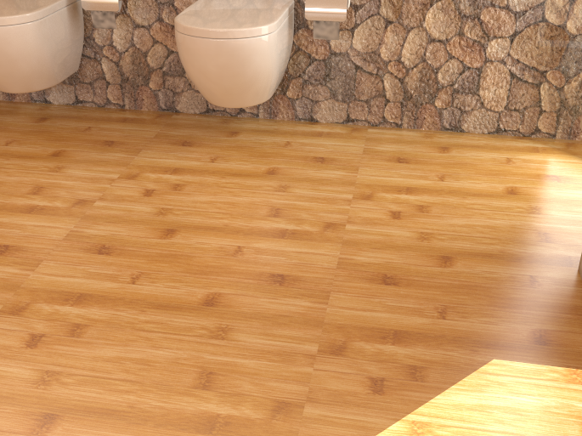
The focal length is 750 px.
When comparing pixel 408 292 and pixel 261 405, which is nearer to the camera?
pixel 261 405

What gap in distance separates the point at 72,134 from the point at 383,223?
1.37 metres

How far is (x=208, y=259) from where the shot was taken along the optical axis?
217 centimetres

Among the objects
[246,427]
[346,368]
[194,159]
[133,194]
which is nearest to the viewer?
[246,427]

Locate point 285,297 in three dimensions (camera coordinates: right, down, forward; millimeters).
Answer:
(-16, 210, 2010)

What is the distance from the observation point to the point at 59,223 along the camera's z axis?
92.4 inches

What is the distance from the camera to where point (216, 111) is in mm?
3176

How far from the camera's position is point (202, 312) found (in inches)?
76.5

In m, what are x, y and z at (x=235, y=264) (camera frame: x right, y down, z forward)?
(-0.16, 0.13, 2.15)

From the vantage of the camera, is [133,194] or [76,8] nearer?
[133,194]

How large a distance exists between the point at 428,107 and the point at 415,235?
34.3 inches

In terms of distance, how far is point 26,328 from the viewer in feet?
6.13

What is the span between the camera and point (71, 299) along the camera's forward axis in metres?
1.98

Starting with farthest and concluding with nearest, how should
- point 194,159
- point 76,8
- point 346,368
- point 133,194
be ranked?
point 76,8, point 194,159, point 133,194, point 346,368

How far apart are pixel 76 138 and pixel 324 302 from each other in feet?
4.80

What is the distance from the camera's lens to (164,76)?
314 cm

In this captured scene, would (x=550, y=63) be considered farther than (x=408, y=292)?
Yes

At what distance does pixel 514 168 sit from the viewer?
2759 mm

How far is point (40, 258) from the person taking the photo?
216cm

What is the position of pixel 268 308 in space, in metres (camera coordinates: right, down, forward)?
(-0.06, 0.23, 1.96)

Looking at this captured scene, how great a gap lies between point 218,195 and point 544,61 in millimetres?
1336

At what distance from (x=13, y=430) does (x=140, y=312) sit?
0.47 m

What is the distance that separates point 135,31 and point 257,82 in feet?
2.36
